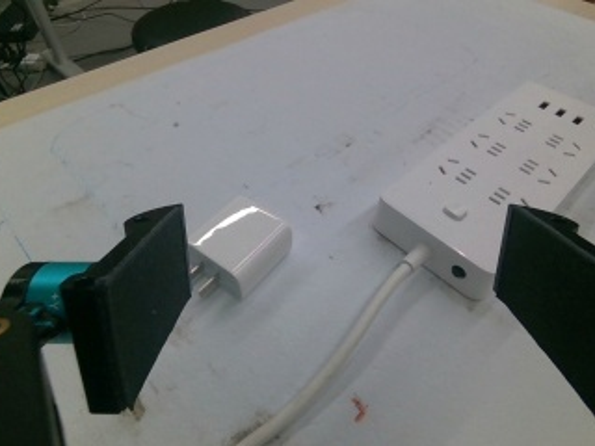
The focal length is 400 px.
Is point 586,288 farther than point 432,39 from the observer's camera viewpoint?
No

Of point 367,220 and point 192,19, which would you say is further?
point 192,19

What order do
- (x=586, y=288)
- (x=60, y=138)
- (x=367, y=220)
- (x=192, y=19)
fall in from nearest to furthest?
(x=586, y=288) < (x=367, y=220) < (x=60, y=138) < (x=192, y=19)

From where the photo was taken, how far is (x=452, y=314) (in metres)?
0.23

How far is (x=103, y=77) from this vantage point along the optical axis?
0.42 metres

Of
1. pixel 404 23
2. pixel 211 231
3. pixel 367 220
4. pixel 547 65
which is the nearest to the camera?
pixel 211 231

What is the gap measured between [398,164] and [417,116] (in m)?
0.08

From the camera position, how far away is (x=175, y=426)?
0.19 m

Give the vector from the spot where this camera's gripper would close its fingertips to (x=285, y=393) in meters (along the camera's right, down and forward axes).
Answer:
(-0.019, 0.080, 0.091)

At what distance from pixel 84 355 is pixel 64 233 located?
0.24 metres

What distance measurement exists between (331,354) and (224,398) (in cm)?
6.0

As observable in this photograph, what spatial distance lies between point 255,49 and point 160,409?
1.268ft

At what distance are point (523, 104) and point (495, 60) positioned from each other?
0.15 meters

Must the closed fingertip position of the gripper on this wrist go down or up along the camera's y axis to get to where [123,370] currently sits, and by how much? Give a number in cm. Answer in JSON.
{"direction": "down", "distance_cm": 2.0}

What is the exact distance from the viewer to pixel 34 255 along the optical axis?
10.23 inches

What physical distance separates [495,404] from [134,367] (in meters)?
0.19

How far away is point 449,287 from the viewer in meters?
0.25

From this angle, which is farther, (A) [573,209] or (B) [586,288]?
(A) [573,209]

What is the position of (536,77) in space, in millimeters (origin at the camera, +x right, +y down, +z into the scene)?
(258, -158, 426)

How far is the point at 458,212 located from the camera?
24.4 centimetres

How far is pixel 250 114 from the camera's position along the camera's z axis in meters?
0.37

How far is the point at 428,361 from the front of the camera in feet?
0.70

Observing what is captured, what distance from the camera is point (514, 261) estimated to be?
0.10 m

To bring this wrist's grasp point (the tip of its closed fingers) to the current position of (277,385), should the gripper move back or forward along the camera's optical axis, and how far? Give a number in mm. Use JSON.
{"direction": "forward", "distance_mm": 94}

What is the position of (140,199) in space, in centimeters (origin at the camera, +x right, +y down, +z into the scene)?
(-11.4, -1.7, 29.5)

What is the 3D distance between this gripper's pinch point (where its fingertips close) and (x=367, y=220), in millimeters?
175

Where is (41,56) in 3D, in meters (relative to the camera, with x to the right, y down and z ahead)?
(-1.146, -0.747, 1.809)
